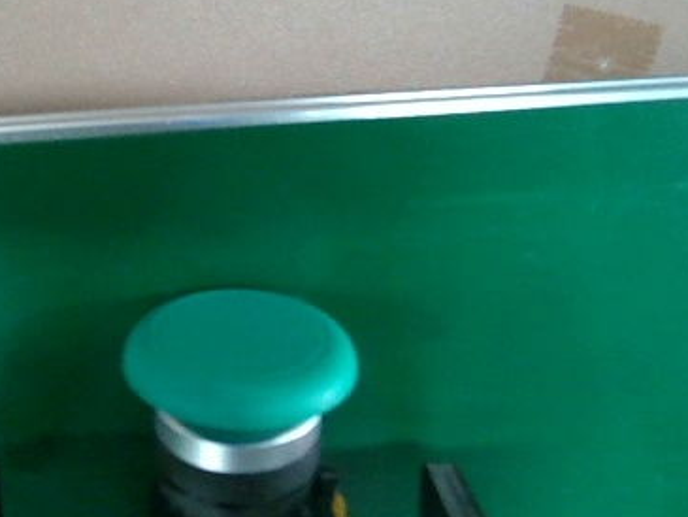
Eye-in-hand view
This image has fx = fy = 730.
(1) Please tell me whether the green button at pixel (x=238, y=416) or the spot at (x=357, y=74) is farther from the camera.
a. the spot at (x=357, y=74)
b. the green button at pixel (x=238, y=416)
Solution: a
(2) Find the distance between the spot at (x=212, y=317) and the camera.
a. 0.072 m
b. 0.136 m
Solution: b
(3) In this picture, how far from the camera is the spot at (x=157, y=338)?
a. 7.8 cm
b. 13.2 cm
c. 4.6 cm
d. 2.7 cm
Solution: b
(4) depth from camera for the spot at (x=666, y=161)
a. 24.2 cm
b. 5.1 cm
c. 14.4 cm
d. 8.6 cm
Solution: c
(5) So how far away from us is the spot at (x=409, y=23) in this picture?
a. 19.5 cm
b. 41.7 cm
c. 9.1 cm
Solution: a
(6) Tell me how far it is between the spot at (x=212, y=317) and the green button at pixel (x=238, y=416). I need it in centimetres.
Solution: 2.0 cm
